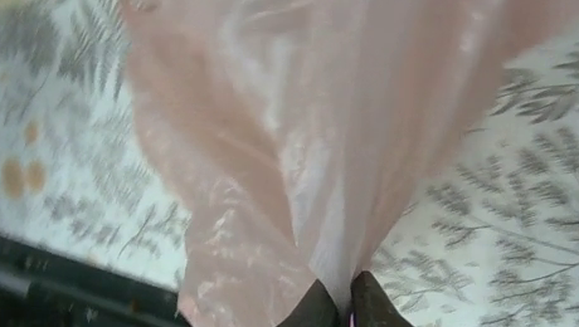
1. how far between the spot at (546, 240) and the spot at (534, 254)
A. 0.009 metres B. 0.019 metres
A.
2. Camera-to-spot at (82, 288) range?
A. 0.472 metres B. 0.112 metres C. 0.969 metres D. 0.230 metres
A.
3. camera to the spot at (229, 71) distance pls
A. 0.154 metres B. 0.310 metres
B.
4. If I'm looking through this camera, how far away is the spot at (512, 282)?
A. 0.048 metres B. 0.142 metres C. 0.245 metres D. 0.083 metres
C.
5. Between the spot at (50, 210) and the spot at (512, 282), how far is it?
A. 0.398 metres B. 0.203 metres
A.
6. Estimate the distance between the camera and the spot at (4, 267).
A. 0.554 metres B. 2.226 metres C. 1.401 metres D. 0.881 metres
A.
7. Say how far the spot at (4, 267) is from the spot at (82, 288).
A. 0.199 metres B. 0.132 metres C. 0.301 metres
B.
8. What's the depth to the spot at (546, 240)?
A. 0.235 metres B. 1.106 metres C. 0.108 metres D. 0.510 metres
A.
